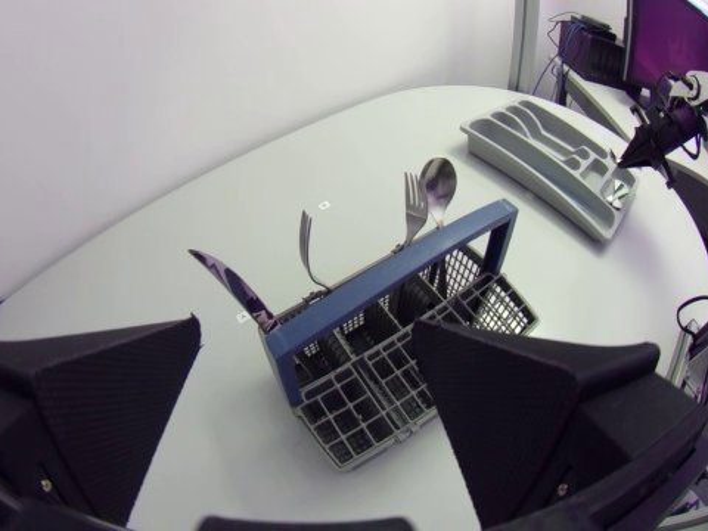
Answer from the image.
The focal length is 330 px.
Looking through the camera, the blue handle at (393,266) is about 20cm away.
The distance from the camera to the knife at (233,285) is 27cm.
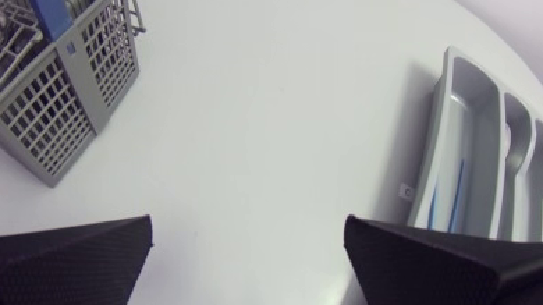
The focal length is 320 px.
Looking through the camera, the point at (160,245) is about 22cm away.
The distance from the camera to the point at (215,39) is 33cm.
